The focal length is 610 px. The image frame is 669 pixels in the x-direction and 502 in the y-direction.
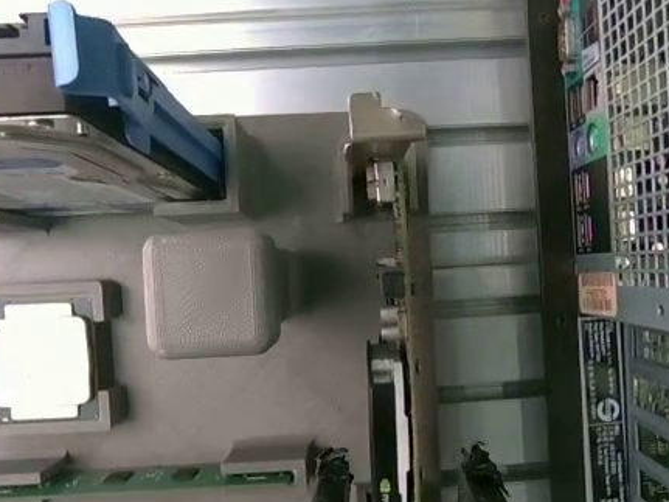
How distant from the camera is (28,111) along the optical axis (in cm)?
13.1

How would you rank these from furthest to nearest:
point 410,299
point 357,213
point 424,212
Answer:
point 424,212
point 357,213
point 410,299

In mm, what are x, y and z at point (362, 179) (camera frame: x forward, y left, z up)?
(243, -11, 28)

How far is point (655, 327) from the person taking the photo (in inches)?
7.61

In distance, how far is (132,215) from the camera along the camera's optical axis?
0.28 meters

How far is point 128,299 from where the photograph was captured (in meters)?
0.28

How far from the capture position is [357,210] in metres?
0.25

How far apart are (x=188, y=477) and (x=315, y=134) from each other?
0.16 m

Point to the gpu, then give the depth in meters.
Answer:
[393,443], 0.200 meters

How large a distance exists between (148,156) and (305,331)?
12.9cm

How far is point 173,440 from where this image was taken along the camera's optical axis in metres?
0.28

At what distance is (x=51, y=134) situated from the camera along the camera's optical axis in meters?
0.14

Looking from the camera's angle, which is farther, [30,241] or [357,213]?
[30,241]

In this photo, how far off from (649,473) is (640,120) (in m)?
0.14

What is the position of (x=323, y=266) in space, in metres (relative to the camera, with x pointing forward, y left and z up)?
(0.279, 0.005, -0.007)

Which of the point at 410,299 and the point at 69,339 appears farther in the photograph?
the point at 69,339

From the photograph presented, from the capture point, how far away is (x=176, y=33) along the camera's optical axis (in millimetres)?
292

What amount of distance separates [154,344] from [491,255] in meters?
0.18
